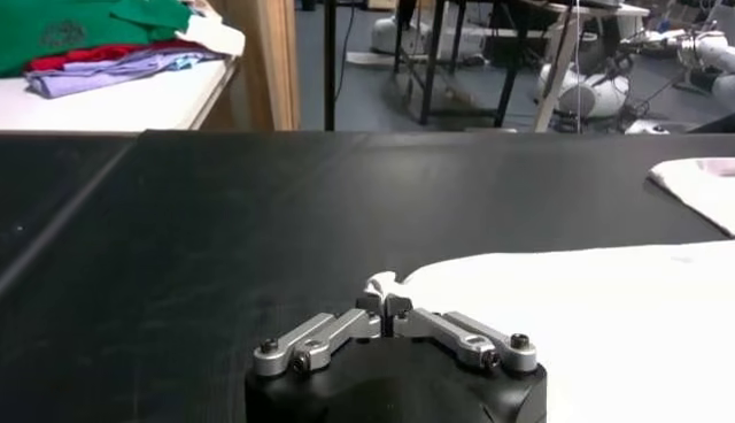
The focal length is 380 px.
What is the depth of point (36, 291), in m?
0.240
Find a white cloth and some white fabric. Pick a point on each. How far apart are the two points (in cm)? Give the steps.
White cloth: at (697, 179), depth ≈ 38.9 cm
White fabric: at (208, 32), depth ≈ 63.1 cm
Gap across the image ≈ 66.8 cm
Depth gap = 63.1 - 38.9 = 24.2 cm
Total distance = sqrt(gap across the image^2 + depth gap^2) = sqrt(66.8^2 + 24.2^2) = 71.0 cm
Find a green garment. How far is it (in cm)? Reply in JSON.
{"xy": [47, 27], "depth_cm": 54.3}
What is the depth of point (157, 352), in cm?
21.2
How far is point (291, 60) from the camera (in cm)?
163.8
